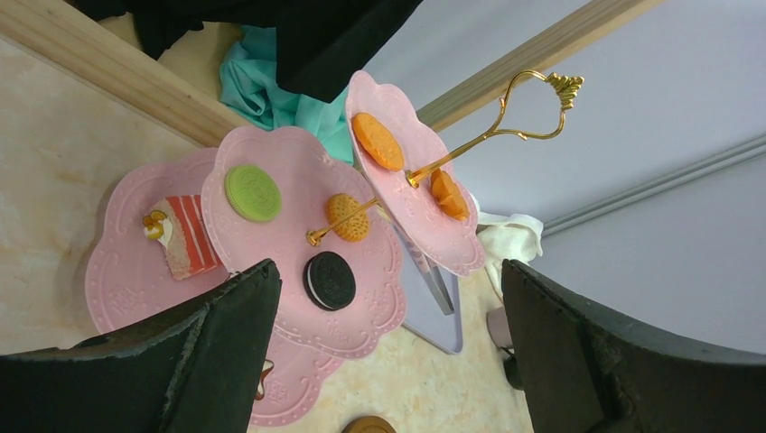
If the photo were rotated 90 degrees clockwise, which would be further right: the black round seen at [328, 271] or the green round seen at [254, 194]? the green round
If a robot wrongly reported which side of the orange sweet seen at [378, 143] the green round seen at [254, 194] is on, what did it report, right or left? right
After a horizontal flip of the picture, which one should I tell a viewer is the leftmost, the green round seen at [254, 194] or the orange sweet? the orange sweet
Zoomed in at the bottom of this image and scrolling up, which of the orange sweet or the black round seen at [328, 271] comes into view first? the black round
